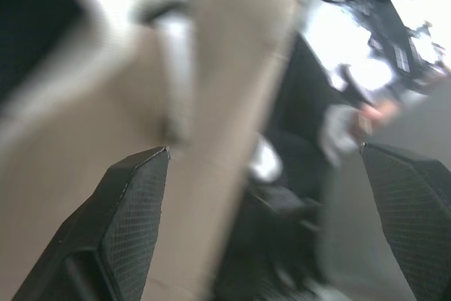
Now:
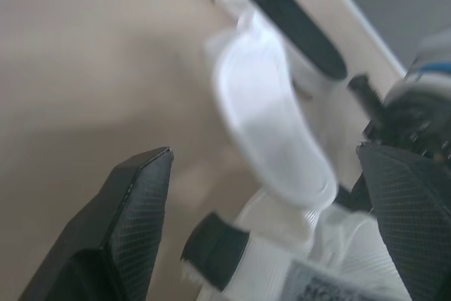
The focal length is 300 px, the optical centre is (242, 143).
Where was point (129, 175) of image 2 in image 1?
on the gripper
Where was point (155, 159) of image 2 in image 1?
on the gripper
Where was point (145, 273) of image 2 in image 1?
on the gripper
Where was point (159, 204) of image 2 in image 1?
on the gripper
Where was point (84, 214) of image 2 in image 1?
on the gripper
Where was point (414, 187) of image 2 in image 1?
on the gripper
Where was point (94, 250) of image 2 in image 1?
on the gripper
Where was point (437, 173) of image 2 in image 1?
on the gripper
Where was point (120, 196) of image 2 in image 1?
on the gripper
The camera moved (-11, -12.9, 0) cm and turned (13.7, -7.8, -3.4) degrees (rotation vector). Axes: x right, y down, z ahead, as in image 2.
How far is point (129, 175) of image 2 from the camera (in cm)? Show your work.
In image 1: it moves with the camera, so can't triangulate
Depth by eye ≈ 7.3 cm
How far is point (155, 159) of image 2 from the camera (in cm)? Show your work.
In image 1: it moves with the camera, so can't triangulate
Depth by eye ≈ 8.6 cm
